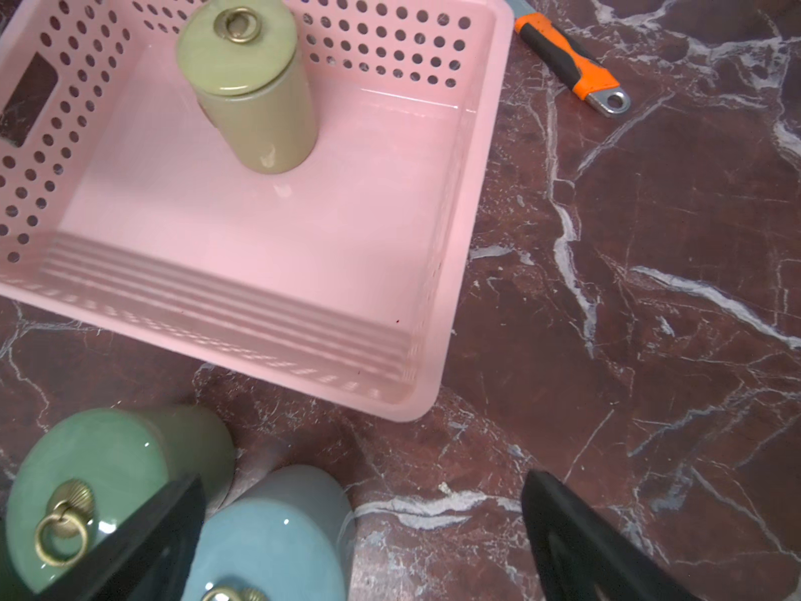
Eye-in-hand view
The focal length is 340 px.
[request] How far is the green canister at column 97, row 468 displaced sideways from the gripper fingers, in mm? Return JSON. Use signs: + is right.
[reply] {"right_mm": -125}
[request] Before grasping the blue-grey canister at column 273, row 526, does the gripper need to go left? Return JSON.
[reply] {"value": true}
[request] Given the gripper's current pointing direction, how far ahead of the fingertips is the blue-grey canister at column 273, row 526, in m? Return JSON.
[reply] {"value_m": 0.03}
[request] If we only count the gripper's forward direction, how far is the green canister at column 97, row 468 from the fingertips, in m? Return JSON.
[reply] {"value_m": 0.04}
